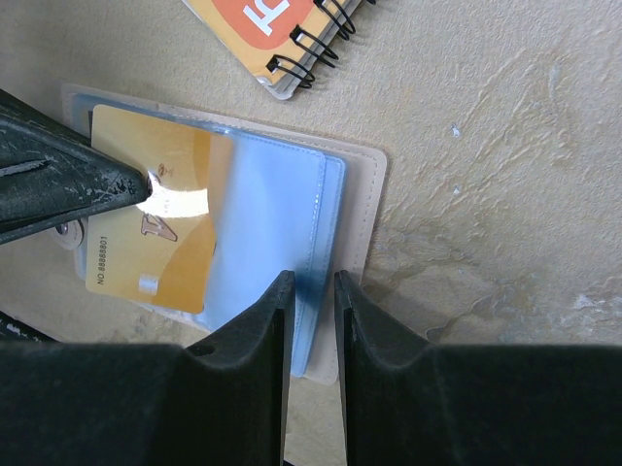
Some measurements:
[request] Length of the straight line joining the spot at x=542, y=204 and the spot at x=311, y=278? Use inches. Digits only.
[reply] 3.3
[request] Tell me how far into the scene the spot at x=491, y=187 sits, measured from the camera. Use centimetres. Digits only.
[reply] 12.6
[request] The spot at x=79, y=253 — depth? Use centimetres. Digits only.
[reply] 21.4
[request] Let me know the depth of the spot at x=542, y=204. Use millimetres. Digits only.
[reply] 122
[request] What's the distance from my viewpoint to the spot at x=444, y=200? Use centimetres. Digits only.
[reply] 13.3
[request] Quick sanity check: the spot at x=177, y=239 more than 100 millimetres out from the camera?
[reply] yes
